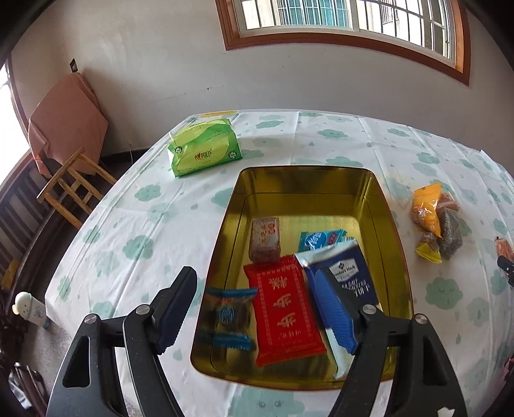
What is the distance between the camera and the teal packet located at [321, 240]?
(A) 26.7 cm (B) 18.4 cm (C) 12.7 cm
(B)
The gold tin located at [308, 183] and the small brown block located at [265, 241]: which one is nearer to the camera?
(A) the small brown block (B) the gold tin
(A)
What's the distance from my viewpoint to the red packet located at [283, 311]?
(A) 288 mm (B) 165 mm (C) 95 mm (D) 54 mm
(B)
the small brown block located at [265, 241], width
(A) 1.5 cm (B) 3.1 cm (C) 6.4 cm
(B)
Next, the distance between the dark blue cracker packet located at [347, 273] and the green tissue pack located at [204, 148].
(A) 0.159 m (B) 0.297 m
(B)
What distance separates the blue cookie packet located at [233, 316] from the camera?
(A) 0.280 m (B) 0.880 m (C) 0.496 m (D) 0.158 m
(D)
